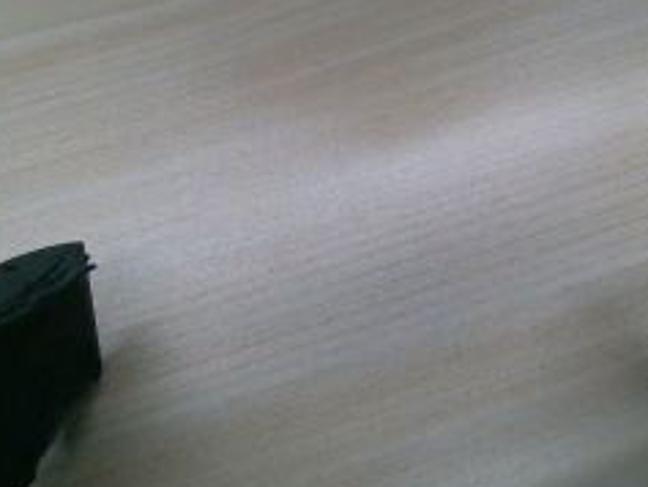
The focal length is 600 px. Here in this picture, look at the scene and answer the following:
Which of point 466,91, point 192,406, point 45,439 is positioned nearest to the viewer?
point 45,439

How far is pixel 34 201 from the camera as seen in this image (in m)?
0.112

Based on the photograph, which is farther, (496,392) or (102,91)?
(102,91)

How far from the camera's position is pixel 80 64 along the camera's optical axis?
12.6 centimetres

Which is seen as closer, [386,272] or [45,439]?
[45,439]

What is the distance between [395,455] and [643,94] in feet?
0.293

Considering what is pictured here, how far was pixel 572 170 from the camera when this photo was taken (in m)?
0.114

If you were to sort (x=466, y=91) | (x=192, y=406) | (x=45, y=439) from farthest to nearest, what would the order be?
(x=466, y=91), (x=192, y=406), (x=45, y=439)

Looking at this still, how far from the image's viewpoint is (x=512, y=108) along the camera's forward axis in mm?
120

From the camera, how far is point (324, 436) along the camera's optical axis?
93 millimetres

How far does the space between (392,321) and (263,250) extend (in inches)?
1.03

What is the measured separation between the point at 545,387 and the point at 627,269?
27mm

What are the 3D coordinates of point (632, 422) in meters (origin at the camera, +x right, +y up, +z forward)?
(0.049, -0.028, 0.094)

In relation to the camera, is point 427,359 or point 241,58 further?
point 241,58

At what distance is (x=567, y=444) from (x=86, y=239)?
8.9 cm

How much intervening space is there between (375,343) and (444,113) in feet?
0.164

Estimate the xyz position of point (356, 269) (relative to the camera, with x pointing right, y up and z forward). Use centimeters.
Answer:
(0.6, -0.5, 10.5)

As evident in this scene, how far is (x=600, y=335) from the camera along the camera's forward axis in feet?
0.327

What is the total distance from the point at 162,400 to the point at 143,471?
0.011 meters

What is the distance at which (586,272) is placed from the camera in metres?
0.105

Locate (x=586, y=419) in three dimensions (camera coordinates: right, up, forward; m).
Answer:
(0.042, -0.028, 0.094)

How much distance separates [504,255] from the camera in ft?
0.348

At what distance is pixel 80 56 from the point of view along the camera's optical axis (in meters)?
0.127
